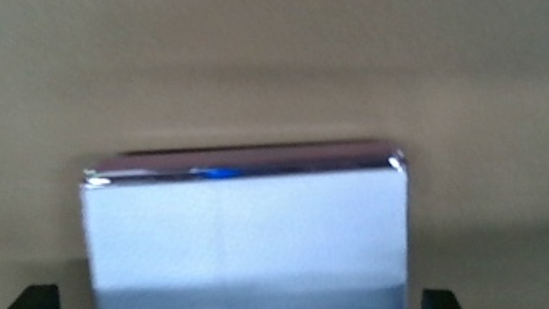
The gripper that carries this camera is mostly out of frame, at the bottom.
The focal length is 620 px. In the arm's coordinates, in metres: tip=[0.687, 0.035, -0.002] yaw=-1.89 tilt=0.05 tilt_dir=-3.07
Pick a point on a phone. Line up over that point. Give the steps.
Phone: at (245, 300)
Going straight down, the gripper lands at: (246, 304)
Gap right in the picture ≈ 0.001 m
Gap up in the picture ≈ 0.008 m
Picture right, in the arm's axes = (cos(yaw), sin(yaw)) = (cos(-1.89), sin(-1.89)) = (-0.314, -0.949)
Picture up, in the arm's axes = (-sin(yaw), cos(yaw)) = (0.949, -0.314)
Move = gap right × picture right + gap up × picture up = 0.001 × (-0.314, -0.949) + 0.008 × (0.949, -0.314) = (0.007, -0.003) m
New position = tip + move = (0.687, 0.035) + (0.007, -0.003) = (0.694, 0.032) m
Length of the move = √(0.007² + (-0.003)²) = 0.008 m
Lined up already (within 0.02 m)? 0.008 < 0.02, so yes
